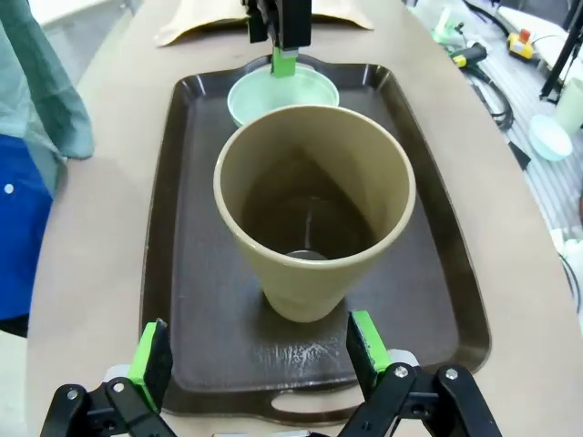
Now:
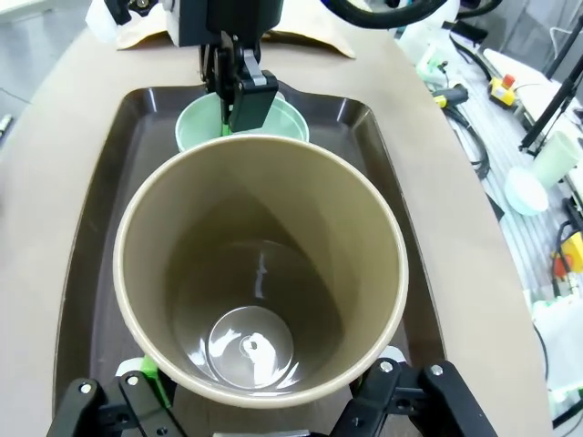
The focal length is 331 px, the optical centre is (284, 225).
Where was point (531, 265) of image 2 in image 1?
[561, 207]
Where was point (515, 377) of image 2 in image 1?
[544, 296]
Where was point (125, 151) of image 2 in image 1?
[183, 129]
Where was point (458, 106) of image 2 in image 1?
[479, 63]
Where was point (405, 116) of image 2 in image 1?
[424, 75]
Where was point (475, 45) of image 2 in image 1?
[493, 4]
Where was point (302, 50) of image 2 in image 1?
[325, 27]
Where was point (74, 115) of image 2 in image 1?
[130, 105]
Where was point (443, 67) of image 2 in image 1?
[459, 29]
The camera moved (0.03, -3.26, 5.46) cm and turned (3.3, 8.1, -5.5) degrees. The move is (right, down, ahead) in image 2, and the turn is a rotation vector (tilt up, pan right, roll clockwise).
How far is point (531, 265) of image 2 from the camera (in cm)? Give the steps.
Match in image 1: (561, 207)
Lens distortion: too large to triangulate
Depth ≈ 50.3 cm
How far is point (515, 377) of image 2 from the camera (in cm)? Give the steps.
Match in image 1: (544, 296)
Lens distortion: too large to triangulate
Depth ≈ 24.3 cm
